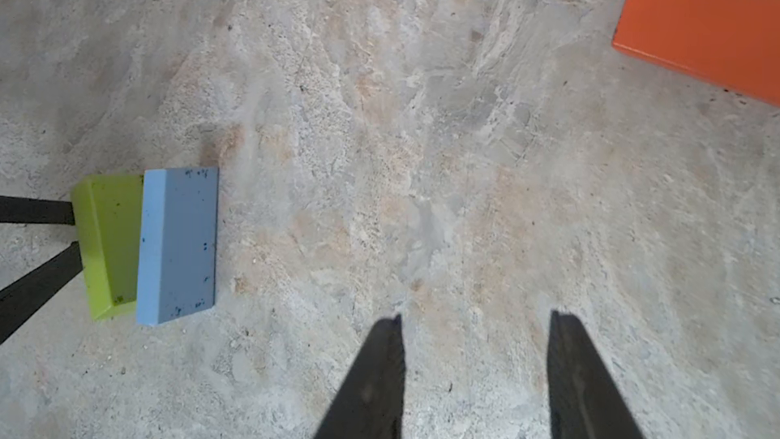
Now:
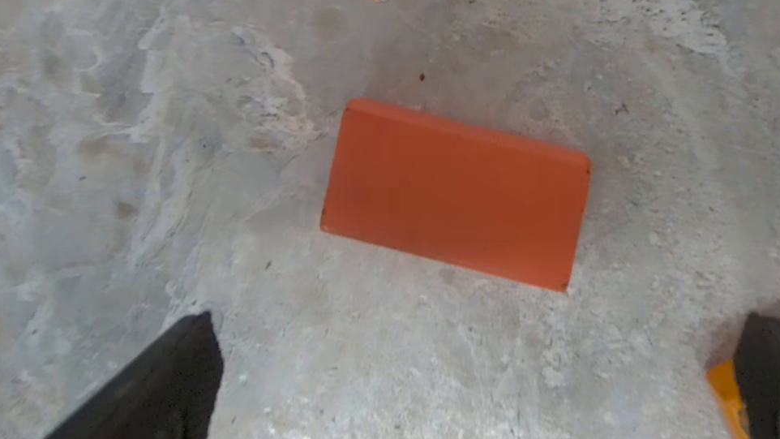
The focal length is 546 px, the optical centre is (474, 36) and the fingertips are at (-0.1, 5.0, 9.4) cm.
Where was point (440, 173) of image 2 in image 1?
[707, 10]
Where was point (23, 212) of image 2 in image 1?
[416, 32]
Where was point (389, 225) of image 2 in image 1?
[663, 46]
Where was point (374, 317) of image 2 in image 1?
[639, 131]
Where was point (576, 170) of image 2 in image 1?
out of view
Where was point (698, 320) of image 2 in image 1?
out of view
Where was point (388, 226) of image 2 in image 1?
[662, 48]
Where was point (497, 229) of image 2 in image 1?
[751, 56]
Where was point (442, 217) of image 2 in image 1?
[705, 43]
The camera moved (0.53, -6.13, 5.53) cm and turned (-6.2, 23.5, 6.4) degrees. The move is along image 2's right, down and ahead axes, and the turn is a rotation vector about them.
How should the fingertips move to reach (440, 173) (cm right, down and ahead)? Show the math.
Same point in image 1: (707, 10)
Lens distortion: small
Corrected for the turn = (707, 10) rotated by (6.2, -23.5, -6.4) degrees = (465, -58)
Parallax in y = -58 - 173 = -231 px
Pixels from centre = -58 - 36 = -94 px
Depth = (focal length * move down - pixels from centre * move ahead) / parallax = (546 * (-6.13) - (-94) * 5.53) / (-231) = (-3346.98 - (-519.82)) / (-231) = -2827.16 / (-231) = 12.2 cm
Right of the camera: about -0.8 cm
Down from the camera: about 2.9 cm
Offset = (right, down, depth) - fingertips = (-0.8, 2.9, 12.2) - (-0.1, 5.0, 9.4) = (-0.7, -2.1, 2.8) cm
Between the fingers? no
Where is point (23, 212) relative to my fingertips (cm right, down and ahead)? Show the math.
Same point in image 1: (416, 32)
Lens distortion: small
Corrected for the turn = (416, 32) rotated by (6.2, -23.5, -6.4) degrees = (160, -12)
Parallax in y = -12 - 212 = -224 px
Pixels from centre = -12 - 36 = -48 px
Depth = (focal length * move down - pixels from centre * move ahead) / parallax = (546 * (-6.13) - (-48) * 5.53) / (-224) = (-3346.98 - (-265.44)) / (-224) = -3081.54 / (-224) = 13.8 cm
Right of the camera: about -11.4 cm
Down from the camera: about 4.1 cm
Offset = (right, down, depth) - fingertips = (-11.4, 4.1, 13.8) - (-0.1, 5.0, 9.4) = (-11.3, -0.9, 4.4) cm
Between the fingers? no
